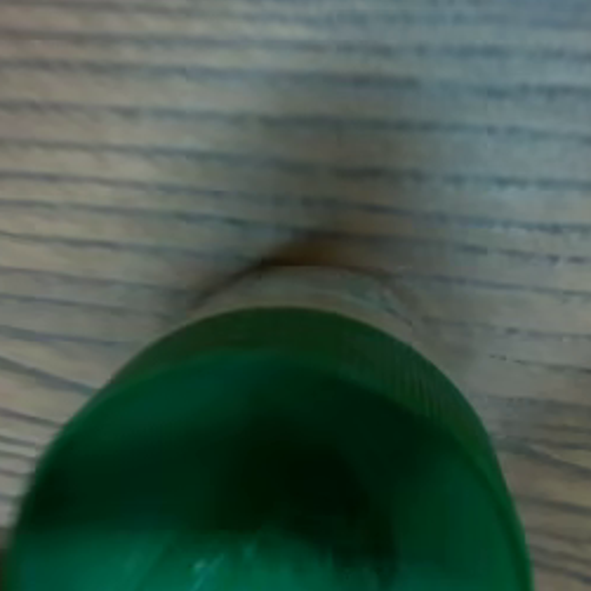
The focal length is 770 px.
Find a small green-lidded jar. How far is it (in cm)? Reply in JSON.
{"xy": [267, 573], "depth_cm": 8.8}
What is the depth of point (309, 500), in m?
0.087
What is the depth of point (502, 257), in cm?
16.9
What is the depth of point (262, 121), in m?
0.166
